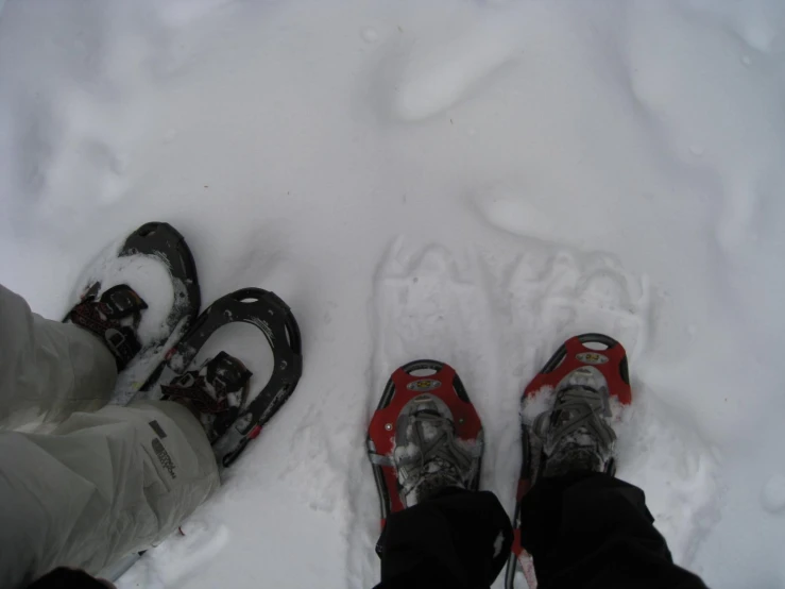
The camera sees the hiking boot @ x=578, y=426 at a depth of 1054 millimetres.
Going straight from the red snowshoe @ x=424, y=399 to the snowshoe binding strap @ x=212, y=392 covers 372 millimetres.
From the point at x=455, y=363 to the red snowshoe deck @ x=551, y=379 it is 169 millimetres.
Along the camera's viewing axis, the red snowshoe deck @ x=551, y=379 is 1092 millimetres out.
